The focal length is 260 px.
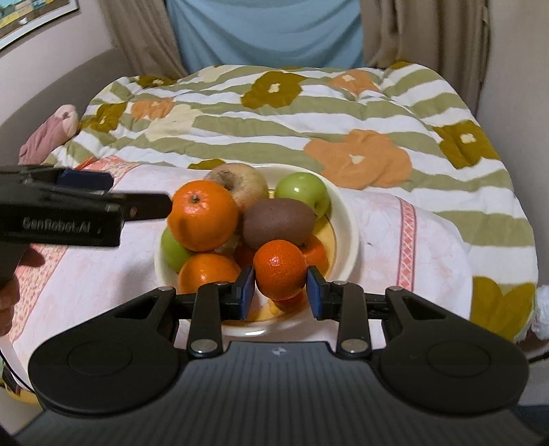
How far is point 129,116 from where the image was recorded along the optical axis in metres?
0.970

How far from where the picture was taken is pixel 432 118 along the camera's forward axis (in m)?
0.715

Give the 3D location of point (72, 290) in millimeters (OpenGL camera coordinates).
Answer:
(-280, -106, -254)

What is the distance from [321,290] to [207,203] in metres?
0.117

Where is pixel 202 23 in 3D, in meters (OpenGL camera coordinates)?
(-0.463, 1.156, -1.205)

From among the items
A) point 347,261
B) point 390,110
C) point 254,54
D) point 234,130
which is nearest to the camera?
point 347,261

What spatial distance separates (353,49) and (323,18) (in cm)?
24.1

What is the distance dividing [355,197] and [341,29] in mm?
1257

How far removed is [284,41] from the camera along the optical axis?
1.210 m

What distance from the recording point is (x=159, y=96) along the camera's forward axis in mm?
1105

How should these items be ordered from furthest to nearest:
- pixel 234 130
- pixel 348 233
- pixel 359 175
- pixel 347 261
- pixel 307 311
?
pixel 234 130 → pixel 359 175 → pixel 348 233 → pixel 347 261 → pixel 307 311

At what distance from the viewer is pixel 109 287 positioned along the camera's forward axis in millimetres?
254

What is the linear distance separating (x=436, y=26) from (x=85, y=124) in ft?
5.548

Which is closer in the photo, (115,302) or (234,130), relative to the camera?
(115,302)

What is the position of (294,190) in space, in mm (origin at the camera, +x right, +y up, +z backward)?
(15, 21, -243)

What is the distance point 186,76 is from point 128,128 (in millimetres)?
590

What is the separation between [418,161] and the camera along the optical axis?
562 mm

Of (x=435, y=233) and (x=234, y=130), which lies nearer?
(x=435, y=233)

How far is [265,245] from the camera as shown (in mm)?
146

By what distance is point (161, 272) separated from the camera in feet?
0.724

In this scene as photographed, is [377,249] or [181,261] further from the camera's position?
[377,249]

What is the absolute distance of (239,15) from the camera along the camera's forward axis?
1.136m

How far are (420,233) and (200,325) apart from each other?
248mm
